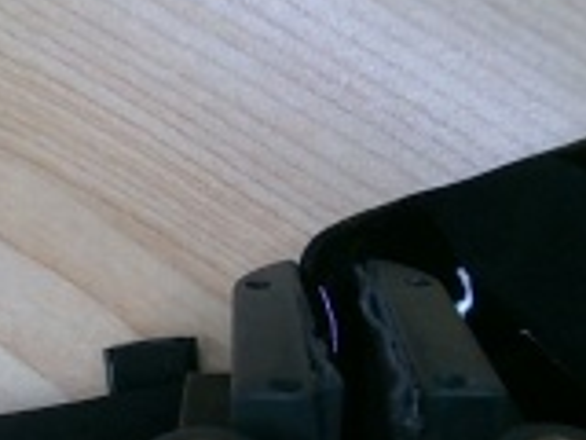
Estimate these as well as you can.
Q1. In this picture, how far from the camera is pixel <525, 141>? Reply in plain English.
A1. Pixel <525, 141> sits about 12.6 cm away.

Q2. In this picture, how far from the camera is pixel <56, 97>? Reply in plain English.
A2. Pixel <56, 97> sits about 12.8 cm away.

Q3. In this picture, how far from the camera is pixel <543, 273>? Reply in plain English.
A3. Pixel <543, 273> sits about 10.1 cm away.

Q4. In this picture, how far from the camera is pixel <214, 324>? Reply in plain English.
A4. Pixel <214, 324> sits about 12.0 cm away.

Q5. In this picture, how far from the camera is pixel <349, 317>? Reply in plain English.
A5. Pixel <349, 317> sits about 10.0 cm away.

